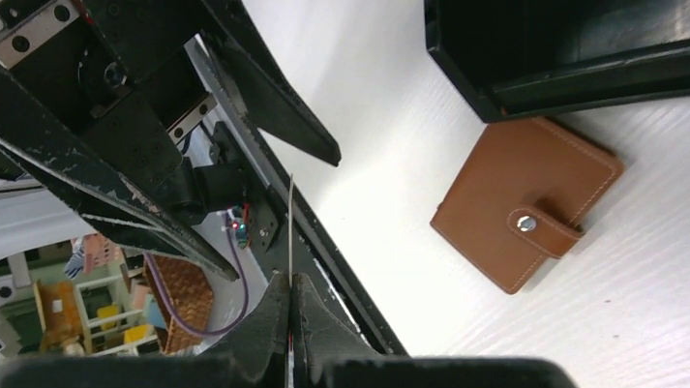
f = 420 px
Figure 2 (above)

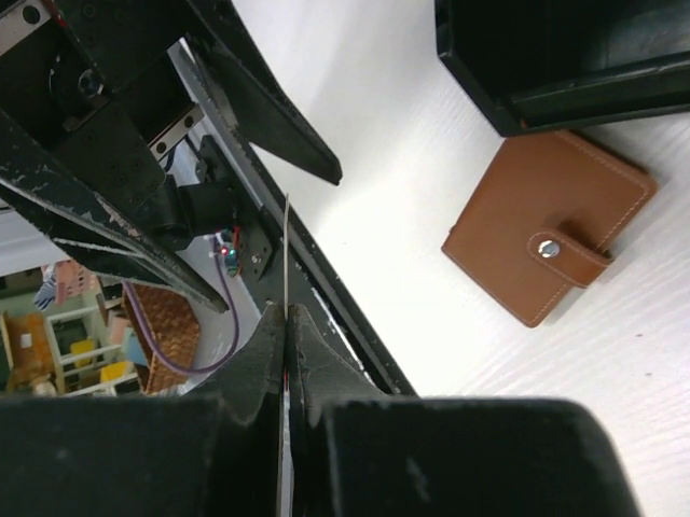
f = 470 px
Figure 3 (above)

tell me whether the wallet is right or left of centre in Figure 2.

right

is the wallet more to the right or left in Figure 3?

right

